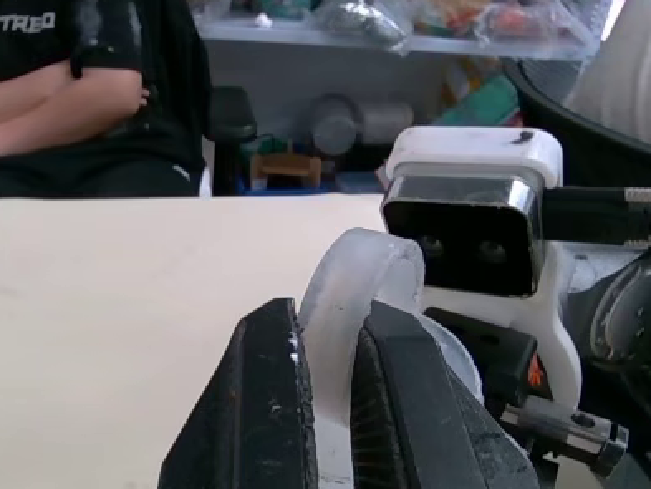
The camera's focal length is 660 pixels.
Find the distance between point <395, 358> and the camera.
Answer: about 8 centimeters
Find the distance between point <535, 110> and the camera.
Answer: about 93 centimeters
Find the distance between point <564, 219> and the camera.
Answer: about 18 centimeters
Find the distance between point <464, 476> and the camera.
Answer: about 6 centimeters
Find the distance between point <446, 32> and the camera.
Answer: about 153 centimeters
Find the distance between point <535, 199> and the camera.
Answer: about 18 centimeters
